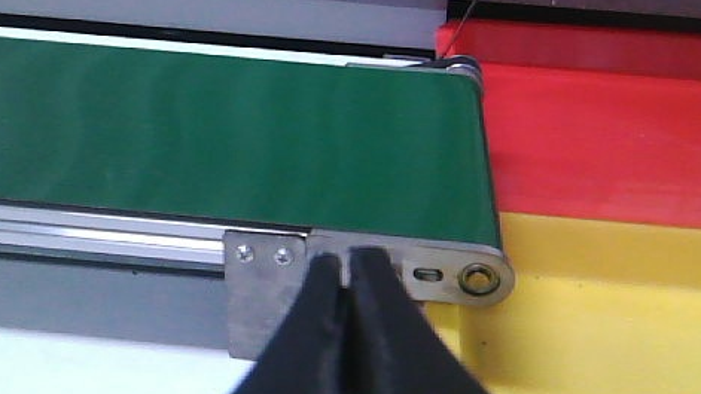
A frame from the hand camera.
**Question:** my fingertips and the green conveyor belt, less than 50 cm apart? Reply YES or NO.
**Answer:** YES

